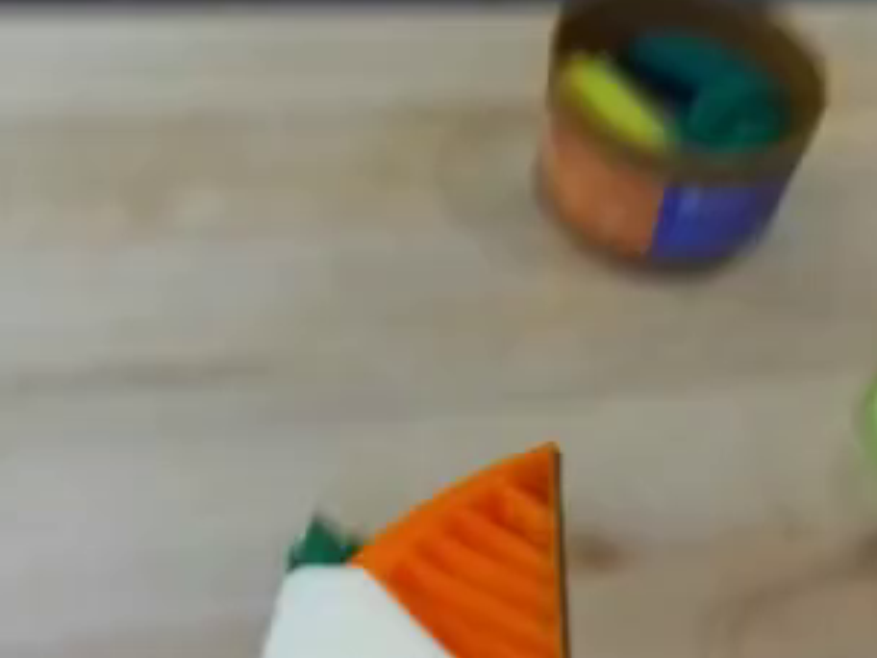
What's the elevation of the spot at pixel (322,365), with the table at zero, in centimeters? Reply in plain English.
It's 0.0 cm up.

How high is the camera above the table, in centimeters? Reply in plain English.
The camera is at 41.2 cm.

